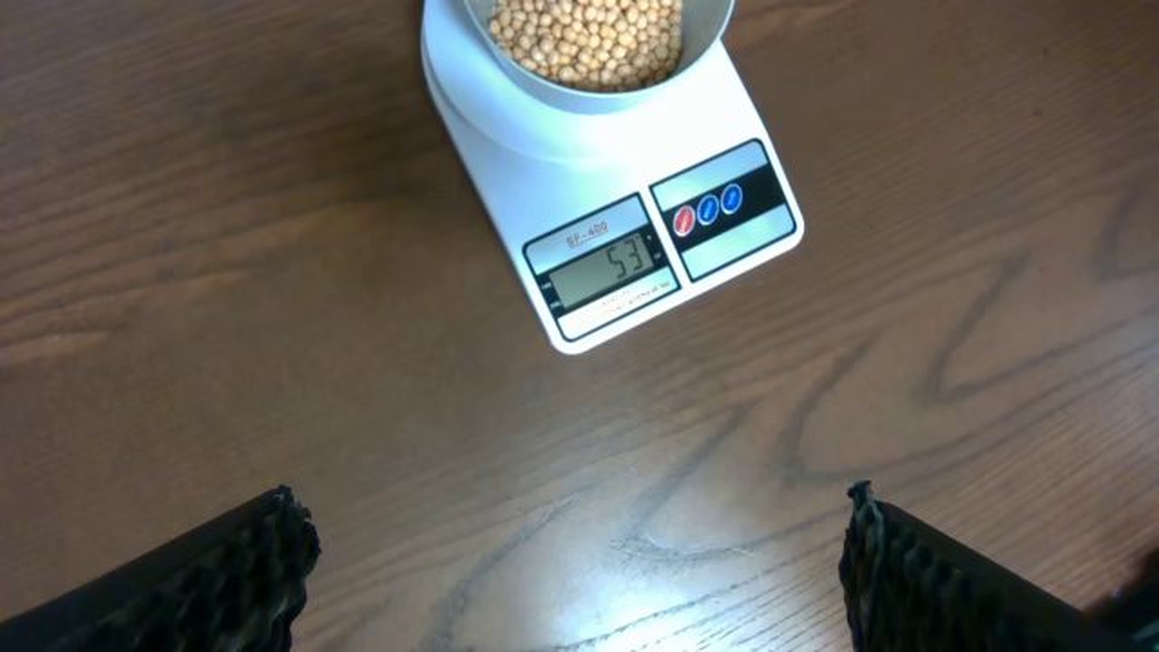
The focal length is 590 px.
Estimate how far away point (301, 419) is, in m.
0.30
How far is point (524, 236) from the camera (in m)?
0.29
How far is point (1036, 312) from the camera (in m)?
0.35
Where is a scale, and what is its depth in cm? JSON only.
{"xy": [629, 180], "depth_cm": 30.2}
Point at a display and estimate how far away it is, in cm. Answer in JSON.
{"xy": [613, 263], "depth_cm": 30.2}
